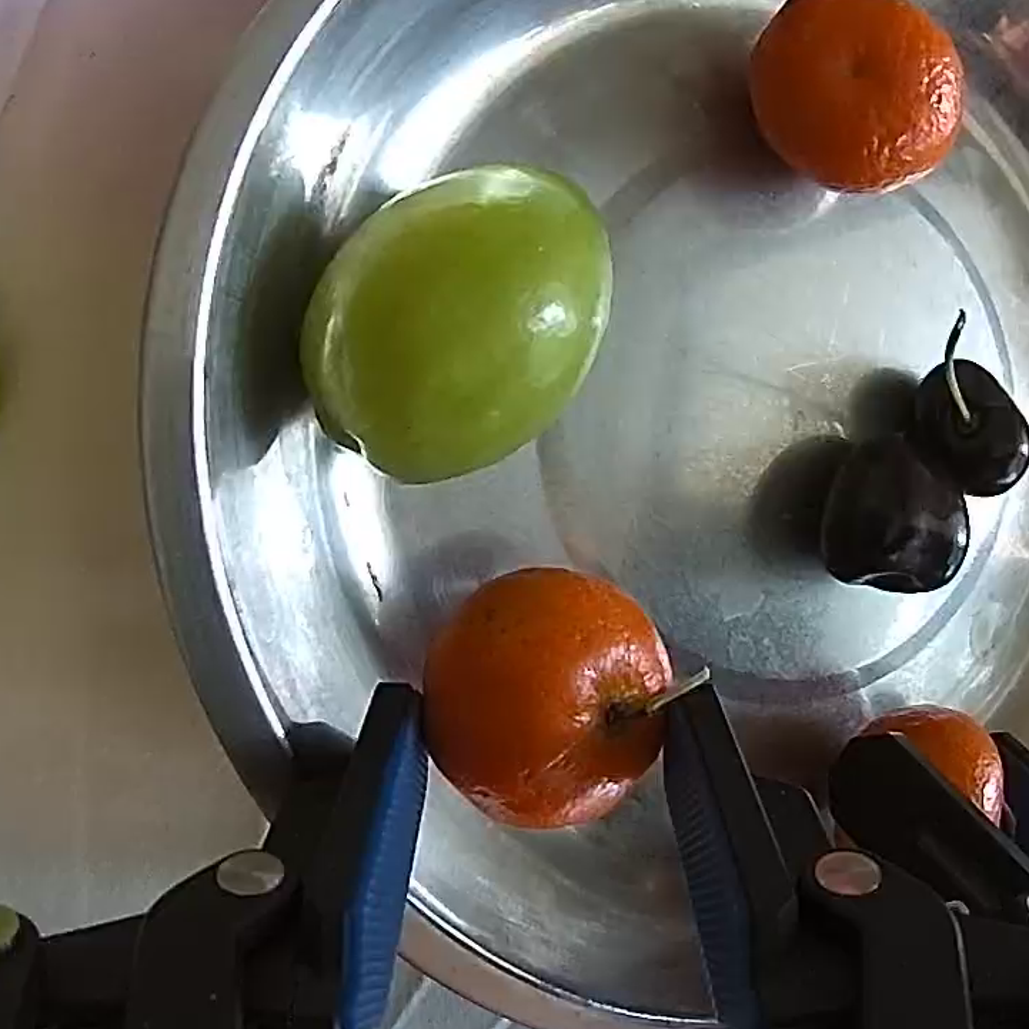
Measure the width of the green fruit at (457,321) from the image. Reply in plain English. -> It measures about 0.038 metres.
Need depth of the green fruit at (457,321) from the camera. Reply in plain English. -> It's about 0.112 metres away.
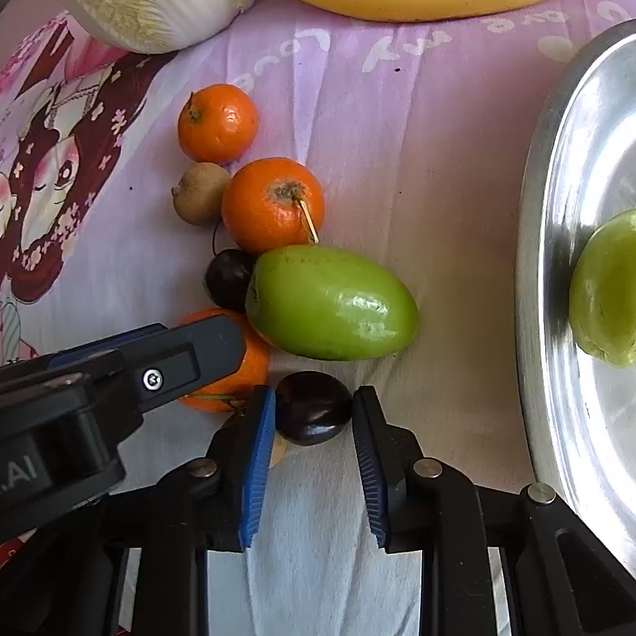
Need depth of the dark cherry at (314,402) from the camera. Reply in plain English. -> It's about 0.123 metres away.
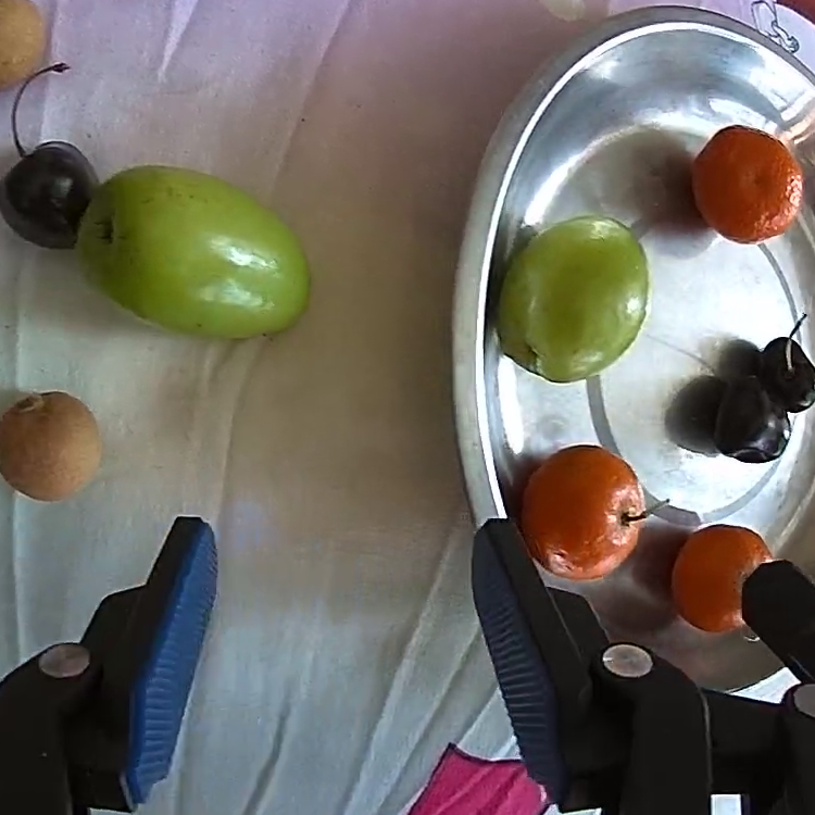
Need depth of the green fruit at (176,243) from the camera. Reply in plain English. -> It's about 0.132 metres away.
